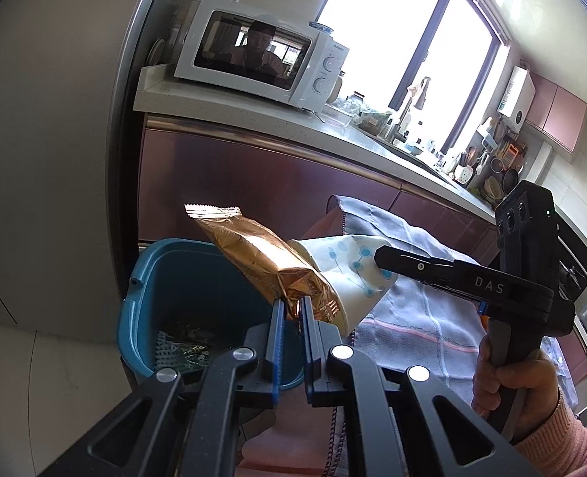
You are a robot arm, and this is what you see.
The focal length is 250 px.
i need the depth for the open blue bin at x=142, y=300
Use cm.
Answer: approximately 22.3 centimetres
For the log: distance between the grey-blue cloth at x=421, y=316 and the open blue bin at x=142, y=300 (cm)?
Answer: approximately 32.3 centimetres
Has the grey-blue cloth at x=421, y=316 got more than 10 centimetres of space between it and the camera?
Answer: yes
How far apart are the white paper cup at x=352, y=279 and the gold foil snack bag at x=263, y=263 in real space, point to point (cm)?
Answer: approximately 8.0 centimetres
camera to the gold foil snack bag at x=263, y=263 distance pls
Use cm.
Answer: approximately 13.0 centimetres
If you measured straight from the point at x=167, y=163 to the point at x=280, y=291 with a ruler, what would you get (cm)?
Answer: approximately 45.0 centimetres
